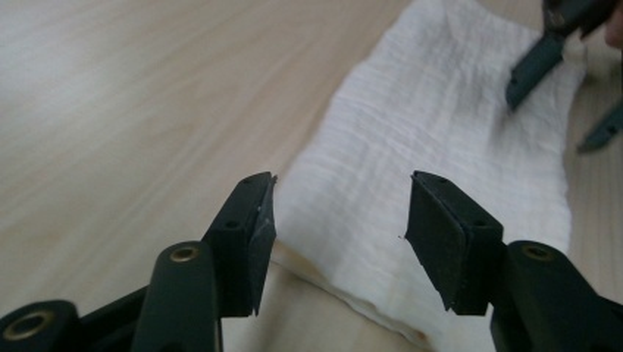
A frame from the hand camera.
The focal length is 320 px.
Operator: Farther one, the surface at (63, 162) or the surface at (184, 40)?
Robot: The surface at (184, 40).
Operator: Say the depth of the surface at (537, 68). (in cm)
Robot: 17.2 cm.
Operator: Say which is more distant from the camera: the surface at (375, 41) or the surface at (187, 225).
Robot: The surface at (375, 41).
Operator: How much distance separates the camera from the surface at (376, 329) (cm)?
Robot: 13.4 cm.
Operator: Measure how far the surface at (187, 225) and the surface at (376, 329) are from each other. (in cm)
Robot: 9.6 cm.
